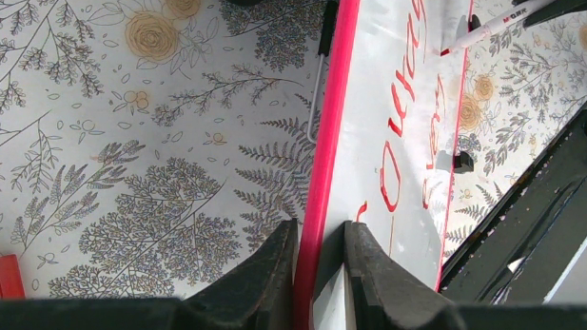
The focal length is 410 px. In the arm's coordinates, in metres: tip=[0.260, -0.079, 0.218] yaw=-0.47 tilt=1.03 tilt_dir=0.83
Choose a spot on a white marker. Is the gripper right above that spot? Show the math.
White marker: pixel (529, 7)
Going straight down, the gripper lands at: (325, 231)
Offset right in the picture ~ 0.161 m
Offset up in the picture ~ 0.144 m
Picture right, in the arm's axes = (cos(yaw), sin(yaw)) = (cos(-0.47), sin(-0.47)) = (0.892, -0.453)
Picture up, in the arm's axes = (-sin(yaw), cos(yaw)) = (0.453, 0.892)
Move = offset right * picture right + offset up * picture up = 0.161 * (0.892, -0.453) + 0.144 * (0.453, 0.892) = (0.209, 0.056) m
Goal = tip + move = (0.260, -0.079) + (0.209, 0.056) = (0.469, -0.023) m
Distance to move = sqrt(0.209**2 + 0.056**2) = 0.216 m
Lined up (within 0.02 m)? 0.216 >= 0.02, so no
